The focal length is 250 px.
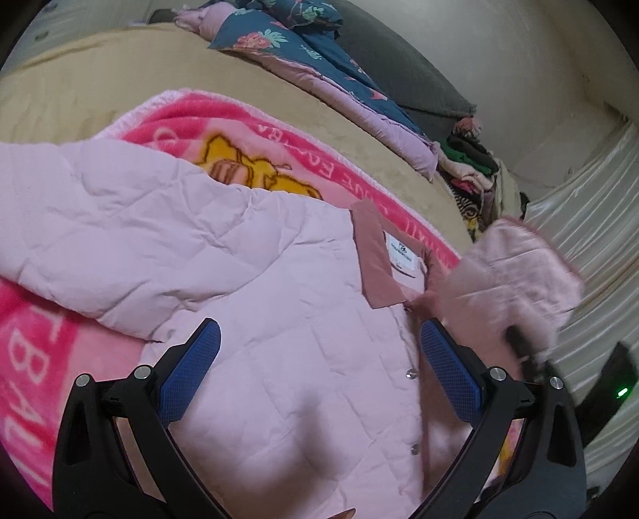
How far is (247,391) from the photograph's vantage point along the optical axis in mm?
151

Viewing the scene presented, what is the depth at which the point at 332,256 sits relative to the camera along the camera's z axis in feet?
0.967

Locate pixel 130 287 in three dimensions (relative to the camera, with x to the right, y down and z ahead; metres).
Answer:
(-0.129, 0.023, 0.131)

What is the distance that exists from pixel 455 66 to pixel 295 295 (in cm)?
222.0

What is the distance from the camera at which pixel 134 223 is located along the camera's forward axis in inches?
6.25

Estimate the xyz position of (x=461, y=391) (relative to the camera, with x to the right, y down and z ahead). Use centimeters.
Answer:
(5.0, 4.8, 6.6)

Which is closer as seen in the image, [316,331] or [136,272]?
[136,272]

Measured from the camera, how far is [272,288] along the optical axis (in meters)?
0.219

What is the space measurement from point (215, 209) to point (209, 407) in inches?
6.78

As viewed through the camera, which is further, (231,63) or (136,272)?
(231,63)

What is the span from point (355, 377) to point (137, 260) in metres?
0.219

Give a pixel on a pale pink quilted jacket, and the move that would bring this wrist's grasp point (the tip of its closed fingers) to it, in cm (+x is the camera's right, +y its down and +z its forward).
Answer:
[288, 319], offset (-2.8, 2.3, 8.1)

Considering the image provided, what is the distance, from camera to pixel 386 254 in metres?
0.349

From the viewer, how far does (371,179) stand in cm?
58.5

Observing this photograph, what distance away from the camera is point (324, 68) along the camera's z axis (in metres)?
0.821

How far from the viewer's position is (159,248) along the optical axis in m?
0.164

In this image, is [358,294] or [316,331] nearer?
[316,331]

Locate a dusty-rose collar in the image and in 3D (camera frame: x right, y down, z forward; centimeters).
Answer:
(372,260), at (7.1, 0.8, 32.8)

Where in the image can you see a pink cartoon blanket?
[36, 359]

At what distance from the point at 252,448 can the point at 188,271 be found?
0.457 ft
